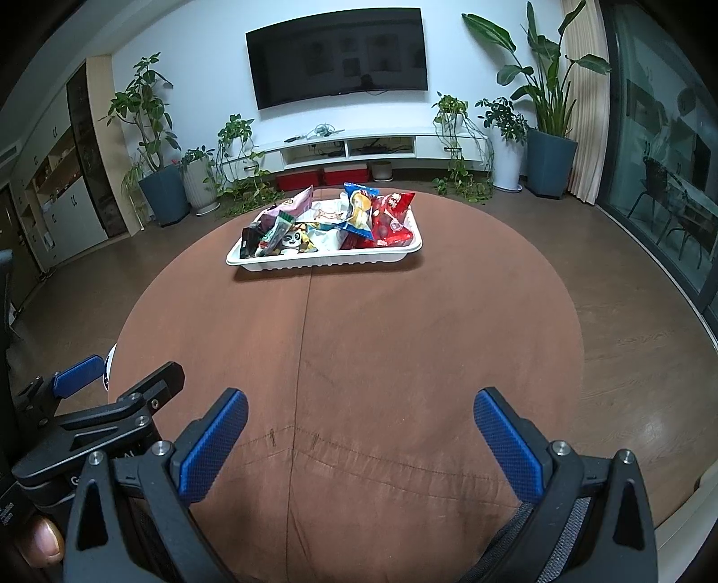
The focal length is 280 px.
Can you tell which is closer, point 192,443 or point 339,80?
point 192,443

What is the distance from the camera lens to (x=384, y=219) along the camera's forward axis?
0.40m

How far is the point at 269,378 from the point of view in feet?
0.86

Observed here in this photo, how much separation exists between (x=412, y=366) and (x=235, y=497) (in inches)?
8.10

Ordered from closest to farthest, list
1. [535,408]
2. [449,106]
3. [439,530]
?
[439,530]
[535,408]
[449,106]

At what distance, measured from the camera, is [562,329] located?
255 millimetres

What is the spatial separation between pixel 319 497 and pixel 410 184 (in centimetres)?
229.2

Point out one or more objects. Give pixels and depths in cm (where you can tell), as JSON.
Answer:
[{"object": "blue bag", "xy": [359, 211], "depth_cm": 38.3}, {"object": "pink bag", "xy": [294, 206]}, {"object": "round table", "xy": [359, 323], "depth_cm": 31.1}, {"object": "white tray", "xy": [314, 262], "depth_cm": 38.9}, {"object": "panda packet", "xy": [294, 240], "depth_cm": 40.3}, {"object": "red bag", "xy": [392, 220], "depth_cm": 40.2}]

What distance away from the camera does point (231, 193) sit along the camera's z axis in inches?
85.10

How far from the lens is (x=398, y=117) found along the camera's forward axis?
6.183 ft

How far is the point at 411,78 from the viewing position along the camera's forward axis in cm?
161.9

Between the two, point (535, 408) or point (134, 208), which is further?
point (134, 208)

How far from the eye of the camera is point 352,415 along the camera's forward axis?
0.23 m

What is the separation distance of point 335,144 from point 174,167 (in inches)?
60.70

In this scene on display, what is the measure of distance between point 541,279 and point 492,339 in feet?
0.49

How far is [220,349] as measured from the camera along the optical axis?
0.969ft

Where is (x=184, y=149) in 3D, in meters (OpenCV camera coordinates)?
(-1.699, -1.570, 1.913)

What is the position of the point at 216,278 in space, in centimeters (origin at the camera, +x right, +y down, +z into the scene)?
(-23.3, -5.3, 40.2)
